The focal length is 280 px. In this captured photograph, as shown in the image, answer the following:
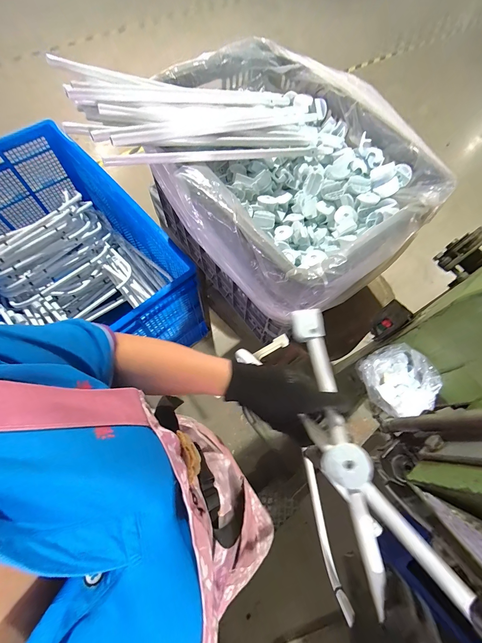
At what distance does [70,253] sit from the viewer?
118.5 centimetres

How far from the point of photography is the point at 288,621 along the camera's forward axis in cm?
110.4

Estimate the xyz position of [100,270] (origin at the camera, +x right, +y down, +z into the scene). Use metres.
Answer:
(-0.644, -0.235, 1.268)

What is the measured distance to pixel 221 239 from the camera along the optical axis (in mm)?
537

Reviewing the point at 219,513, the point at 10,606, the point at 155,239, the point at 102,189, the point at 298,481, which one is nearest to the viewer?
the point at 10,606

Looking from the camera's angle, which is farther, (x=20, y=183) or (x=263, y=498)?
(x=20, y=183)

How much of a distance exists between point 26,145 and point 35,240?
46.9 centimetres

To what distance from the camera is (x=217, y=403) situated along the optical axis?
1391mm

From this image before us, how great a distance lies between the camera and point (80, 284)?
1268 millimetres

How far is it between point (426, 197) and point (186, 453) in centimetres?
59.6

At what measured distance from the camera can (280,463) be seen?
3.980 feet

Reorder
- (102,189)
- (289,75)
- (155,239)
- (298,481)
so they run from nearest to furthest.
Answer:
(289,75) → (155,239) → (298,481) → (102,189)

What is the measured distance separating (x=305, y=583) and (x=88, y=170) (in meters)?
1.974

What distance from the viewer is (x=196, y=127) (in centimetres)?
56.2

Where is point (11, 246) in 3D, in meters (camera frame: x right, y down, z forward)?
(-0.870, -0.284, 1.048)

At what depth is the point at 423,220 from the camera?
1.690 feet

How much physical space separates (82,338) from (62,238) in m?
1.046

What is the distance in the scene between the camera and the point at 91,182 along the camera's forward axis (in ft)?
4.340

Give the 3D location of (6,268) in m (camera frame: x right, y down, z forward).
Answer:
(-0.905, -0.203, 1.068)

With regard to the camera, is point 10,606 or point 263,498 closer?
point 10,606

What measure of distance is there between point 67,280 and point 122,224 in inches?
15.52

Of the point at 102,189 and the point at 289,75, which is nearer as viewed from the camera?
the point at 289,75

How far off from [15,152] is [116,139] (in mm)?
1102
